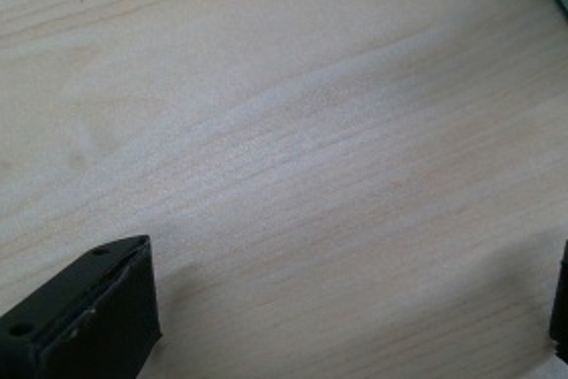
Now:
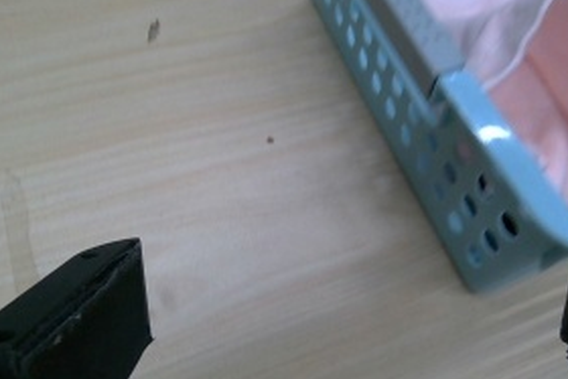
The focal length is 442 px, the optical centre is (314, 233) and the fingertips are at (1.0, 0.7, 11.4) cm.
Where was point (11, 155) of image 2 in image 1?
out of view
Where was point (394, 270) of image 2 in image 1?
[481, 67]
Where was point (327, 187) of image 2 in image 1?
out of view
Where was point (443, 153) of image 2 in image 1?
out of view
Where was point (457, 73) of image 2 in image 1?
out of view
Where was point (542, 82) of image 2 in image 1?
out of view
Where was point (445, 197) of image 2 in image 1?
out of view
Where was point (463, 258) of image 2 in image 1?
out of view
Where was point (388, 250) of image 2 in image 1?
[469, 34]
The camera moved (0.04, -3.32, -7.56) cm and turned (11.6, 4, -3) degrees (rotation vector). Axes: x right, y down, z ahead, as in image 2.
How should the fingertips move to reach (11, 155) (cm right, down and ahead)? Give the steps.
Same point in image 1: out of view, so can't triangulate
Estimated depth ≈ 20.5 cm
Right of the camera ≈ -14.2 cm
Down from the camera ≈ -3.7 cm
From the fingertips = (right, down, depth) - fingertips = (-14.2, -3.7, 20.5) - (1.0, 0.7, 11.4) = (-15.2, -4.4, 9.1) cm
Between the fingers? no
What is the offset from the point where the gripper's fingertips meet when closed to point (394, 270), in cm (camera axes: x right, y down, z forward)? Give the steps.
Same point in image 1: (481, 67)
Lens distortion: small
Without the rotation = (481, 67) rotated by (-11.6, -4, 3) degrees = (445, 173)
Shift in y = 173 - 270 = -97 px
Pixels from centre = 173 - 233 = -60 px
Depth = (focal length * move down - pixels from centre * move ahead) / shift = (442 * (-3.32) - (-60) * (-7.56)) / (-97) = (-1467.44 - 453.6) / (-97) = -1921.04 / (-97) = 19.8 cm
Right of the camera = (x - centre x) * depth / focal length = (394 - 314) * 19.8 / 442 = 3.6 cm
Down from the camera = (y - centre y) * depth / focal length = (270 - 233) * 19.8 / 442 = 1.7 cm
From the fingertips = (right, down, depth) - fingertips = (3.6, 1.7, 19.8) - (1.0, 0.7, 11.4) = (2.6, 1.0, 8.4) cm
Between the fingers? no
